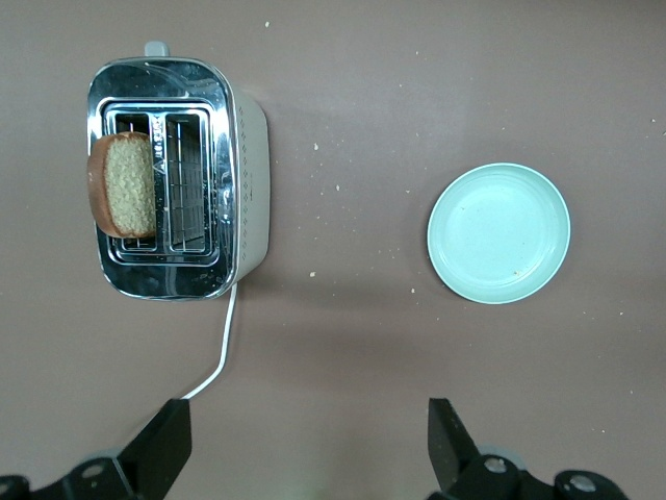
end effector to the toaster at (206, 130) axial (m): 0.247
wrist-cam TCP alignment to the toaster at (206, 130) (m): left 0.118, up 0.163
Cam view up-or-down from the gripper axis for the bread slice at (121, 182): up
the bread slice at (121, 182) left or right of hand: left
